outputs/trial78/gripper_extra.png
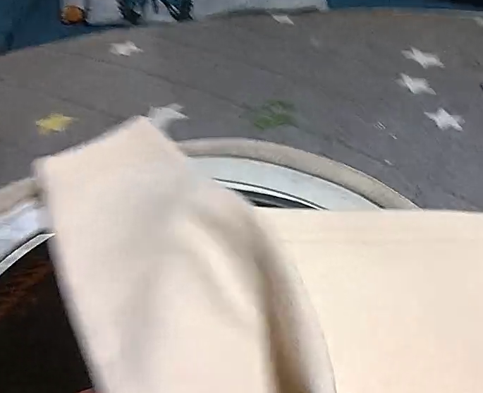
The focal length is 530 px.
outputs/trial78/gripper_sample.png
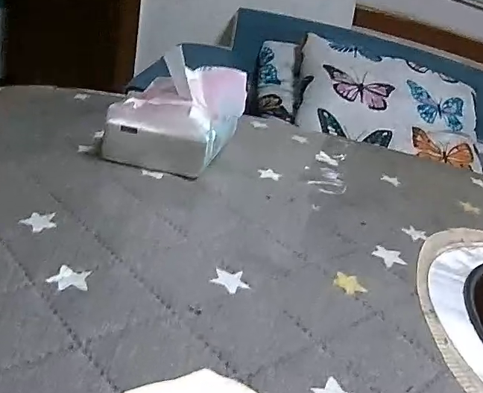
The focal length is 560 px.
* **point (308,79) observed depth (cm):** 166
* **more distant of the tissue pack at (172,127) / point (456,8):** point (456,8)
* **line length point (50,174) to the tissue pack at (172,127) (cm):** 10
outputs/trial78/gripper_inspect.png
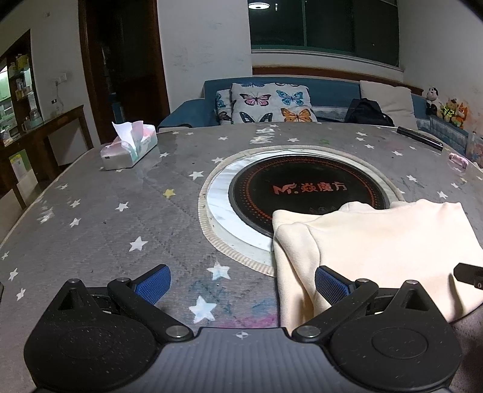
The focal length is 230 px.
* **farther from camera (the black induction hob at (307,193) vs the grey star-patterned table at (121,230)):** black induction hob
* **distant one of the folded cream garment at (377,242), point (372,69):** point (372,69)
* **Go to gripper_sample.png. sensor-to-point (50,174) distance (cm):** 40
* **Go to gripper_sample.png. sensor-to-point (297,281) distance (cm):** 33
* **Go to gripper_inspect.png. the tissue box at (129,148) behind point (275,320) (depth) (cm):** 23
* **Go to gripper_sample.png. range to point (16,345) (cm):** 23
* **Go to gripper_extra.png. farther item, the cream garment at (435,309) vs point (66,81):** point (66,81)
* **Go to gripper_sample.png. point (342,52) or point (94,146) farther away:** point (342,52)
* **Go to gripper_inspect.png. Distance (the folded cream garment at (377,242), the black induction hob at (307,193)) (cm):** 13
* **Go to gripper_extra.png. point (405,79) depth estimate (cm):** 36
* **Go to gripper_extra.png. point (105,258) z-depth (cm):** 23
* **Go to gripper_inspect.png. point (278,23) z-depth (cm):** 187
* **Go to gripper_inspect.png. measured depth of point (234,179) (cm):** 35
